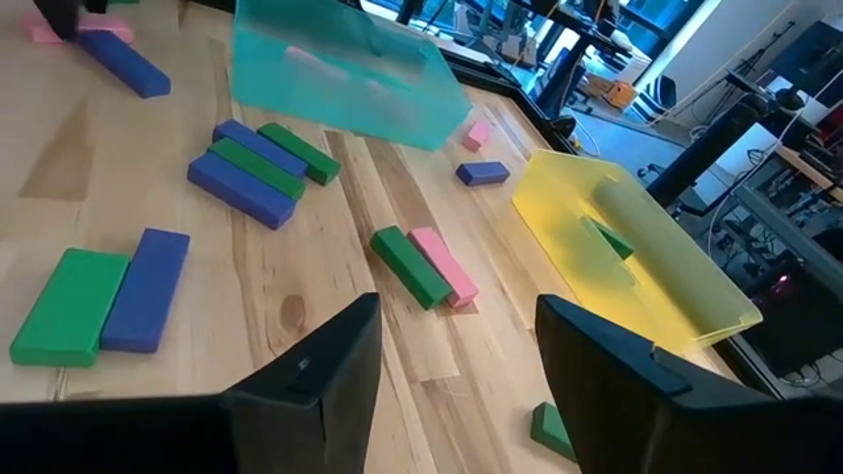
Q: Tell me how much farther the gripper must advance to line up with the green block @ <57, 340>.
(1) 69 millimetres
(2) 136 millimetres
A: (1)
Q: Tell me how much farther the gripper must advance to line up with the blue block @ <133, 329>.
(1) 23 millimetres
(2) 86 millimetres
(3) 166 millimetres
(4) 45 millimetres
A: (2)
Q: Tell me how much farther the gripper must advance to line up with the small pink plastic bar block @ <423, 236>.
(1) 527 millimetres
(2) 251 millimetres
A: (2)
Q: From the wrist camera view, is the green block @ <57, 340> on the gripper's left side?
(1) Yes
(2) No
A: (1)
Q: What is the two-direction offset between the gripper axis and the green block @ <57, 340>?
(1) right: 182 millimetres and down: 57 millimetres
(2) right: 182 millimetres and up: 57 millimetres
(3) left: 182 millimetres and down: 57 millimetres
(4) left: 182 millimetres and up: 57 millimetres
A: (3)
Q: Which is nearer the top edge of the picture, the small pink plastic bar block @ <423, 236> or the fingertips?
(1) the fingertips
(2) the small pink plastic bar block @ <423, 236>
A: (2)
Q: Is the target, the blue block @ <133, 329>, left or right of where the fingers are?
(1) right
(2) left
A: (2)
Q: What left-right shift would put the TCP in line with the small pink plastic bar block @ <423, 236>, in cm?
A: left: 1.6 centimetres
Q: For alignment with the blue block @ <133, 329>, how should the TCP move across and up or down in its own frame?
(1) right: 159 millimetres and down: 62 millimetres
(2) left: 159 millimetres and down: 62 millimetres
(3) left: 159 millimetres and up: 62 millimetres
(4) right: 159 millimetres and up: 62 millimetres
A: (2)
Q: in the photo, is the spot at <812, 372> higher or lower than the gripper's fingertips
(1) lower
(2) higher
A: (1)
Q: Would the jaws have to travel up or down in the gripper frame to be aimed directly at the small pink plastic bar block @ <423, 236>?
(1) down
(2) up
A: (1)
